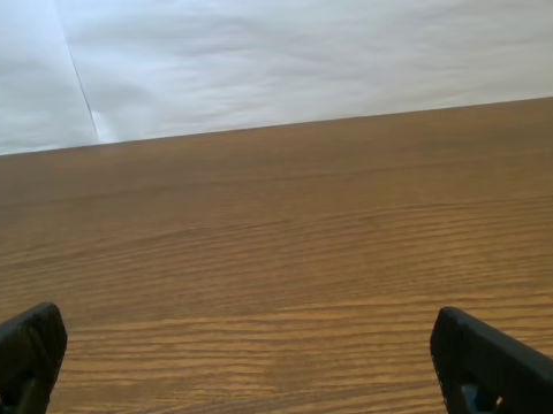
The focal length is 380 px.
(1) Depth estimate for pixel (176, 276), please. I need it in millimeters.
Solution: Roughly 349 mm from the viewpoint.
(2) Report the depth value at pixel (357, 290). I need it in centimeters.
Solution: 32.7 cm.
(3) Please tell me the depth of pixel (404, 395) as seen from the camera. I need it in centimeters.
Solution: About 25.1 cm.
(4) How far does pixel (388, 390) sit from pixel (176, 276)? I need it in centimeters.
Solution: That's roughly 20.1 cm.
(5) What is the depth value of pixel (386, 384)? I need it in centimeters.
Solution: The depth is 25.7 cm.
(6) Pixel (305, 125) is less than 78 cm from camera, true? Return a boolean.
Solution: True
